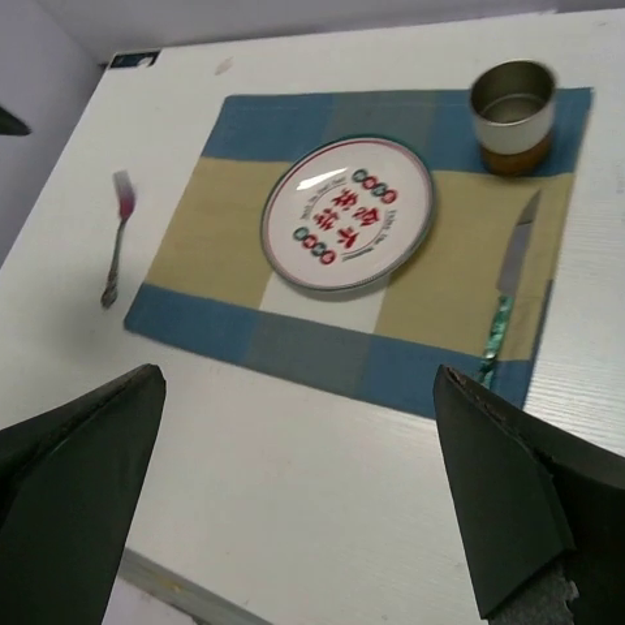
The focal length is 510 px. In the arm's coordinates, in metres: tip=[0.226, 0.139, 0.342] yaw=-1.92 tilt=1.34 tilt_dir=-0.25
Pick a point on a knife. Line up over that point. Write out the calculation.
Knife: at (520, 240)
Spot straight below the gripper: (458, 495)
Gap right in the image ≈ 0.084 m
Gap up in the image ≈ 0.229 m
Image right, in the arm's axes = (cos(yaw), sin(yaw)) = (cos(-1.92), sin(-1.92)) = (-0.342, -0.940)
Image up, in the arm's axes = (-sin(yaw), cos(yaw)) = (0.940, -0.342)
Move = gap right × image right + gap up × image up = 0.084 × (-0.342, -0.940) + 0.229 × (0.940, -0.342) = (0.187, -0.157) m
New position = tip + move = (0.226, 0.139) + (0.187, -0.157) = (0.413, -0.018) m
Length of the move = √(0.187² + (-0.157)²) = 0.244 m
Lined up before the move (within 0.02 m)? 0.244 ≥ 0.02, so no
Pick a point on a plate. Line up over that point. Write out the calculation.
Plate: at (349, 211)
Spot straight below the gripper: (458, 495)
Gap right in the image ≈ -0.087 m
Gap up in the image ≈ 0.306 m
Image right, in the arm's axes = (cos(yaw), sin(yaw)) = (cos(-1.92), sin(-1.92)) = (-0.342, -0.940)
Image up, in the arm's axes = (-sin(yaw), cos(yaw)) = (0.940, -0.342)
Move = gap right × image right + gap up × image up = -0.087 × (-0.342, -0.940) + 0.306 × (0.940, -0.342) = (0.317, -0.023) m
New position = tip + move = (0.226, 0.139) + (0.317, -0.023) = (0.543, 0.116) m
Length of the move = √(0.317² + (-0.023)²) = 0.318 m
Lined up before the move (within 0.02 m)? 0.318 ≥ 0.02, so no
